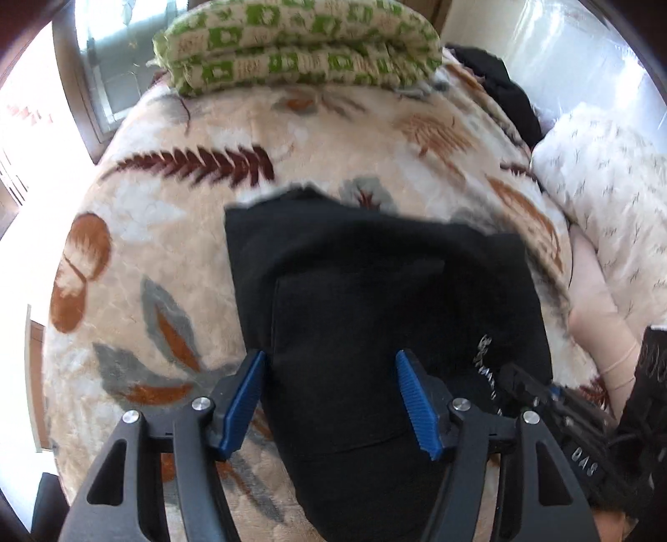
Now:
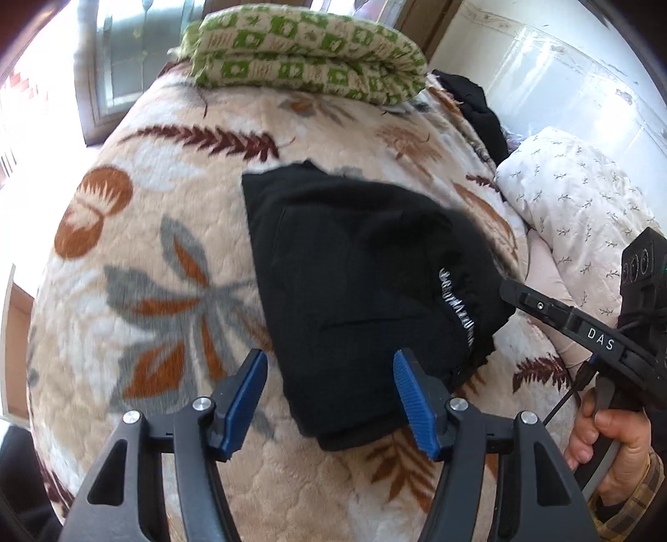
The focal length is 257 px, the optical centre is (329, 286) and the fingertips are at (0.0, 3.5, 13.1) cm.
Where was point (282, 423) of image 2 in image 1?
[292, 508]
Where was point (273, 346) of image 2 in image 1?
[275, 438]
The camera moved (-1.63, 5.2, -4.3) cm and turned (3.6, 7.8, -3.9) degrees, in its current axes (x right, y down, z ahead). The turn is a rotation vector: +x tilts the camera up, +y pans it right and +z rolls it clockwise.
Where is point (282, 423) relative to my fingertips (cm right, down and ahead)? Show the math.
In image 1: (292, 508)
Lens distortion: too large to triangulate
Depth by eye ≈ 13.6 cm
Right of the camera ≈ -2.8 cm
Down from the camera ≈ 8.1 cm
From the fingertips = (right, down, depth) − fingertips = (-2.8, 8.1, 13.6) − (0.0, 3.5, 13.1) = (-2.8, 4.6, 0.5) cm
Would closing now pinch that exact spot? no
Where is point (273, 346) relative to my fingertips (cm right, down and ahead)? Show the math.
In image 1: (275, 438)
Lens distortion: too large to triangulate
Depth by eye ≈ 14.3 cm
Right of the camera = (x − centre x) × depth / focal length = (273 − 329) × 14.3 / 257 = -3.1 cm
Down from the camera = (y − centre y) × depth / focal length = (346 − 286) × 14.3 / 257 = 3.3 cm
From the fingertips = (right, down, depth) − fingertips = (-3.1, 3.3, 14.3) − (0.0, 3.5, 13.1) = (-3.1, -0.2, 1.2) cm
Would closing now pinch that exact spot? maybe
